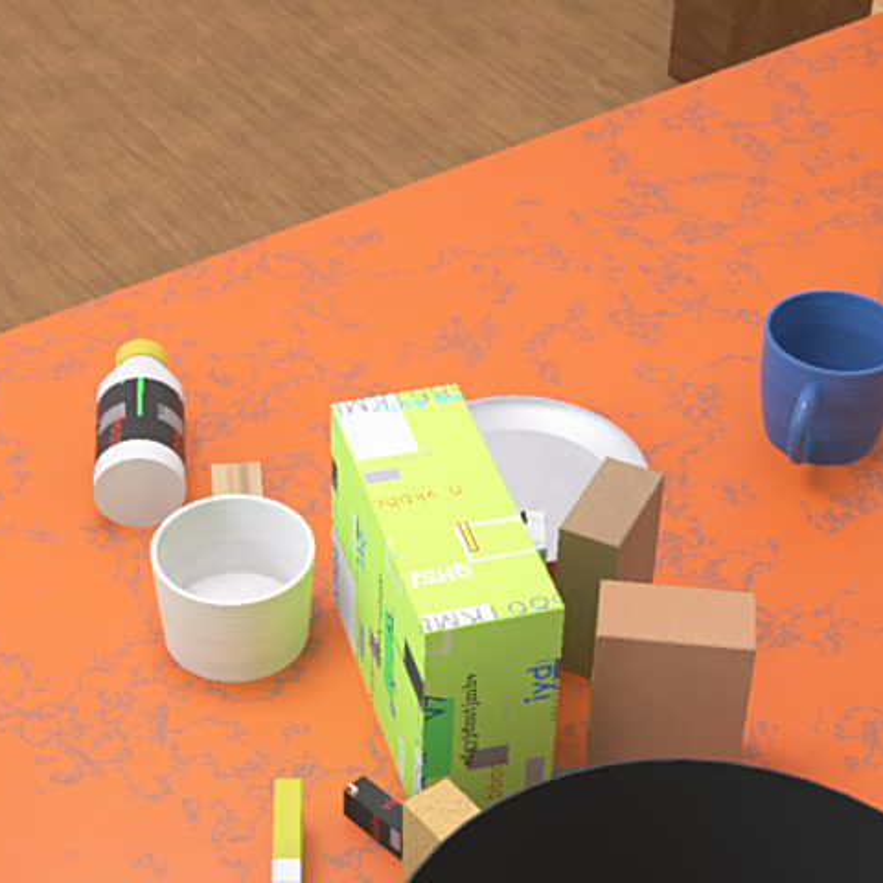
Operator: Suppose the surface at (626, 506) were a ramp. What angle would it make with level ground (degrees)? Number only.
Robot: 0
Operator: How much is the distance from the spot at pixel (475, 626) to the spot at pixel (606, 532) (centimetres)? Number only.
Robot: 12
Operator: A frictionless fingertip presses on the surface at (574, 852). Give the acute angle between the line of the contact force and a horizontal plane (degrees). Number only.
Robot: 11
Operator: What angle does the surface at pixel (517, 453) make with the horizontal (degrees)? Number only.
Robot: 0
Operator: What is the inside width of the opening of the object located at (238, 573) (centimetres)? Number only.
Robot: 8
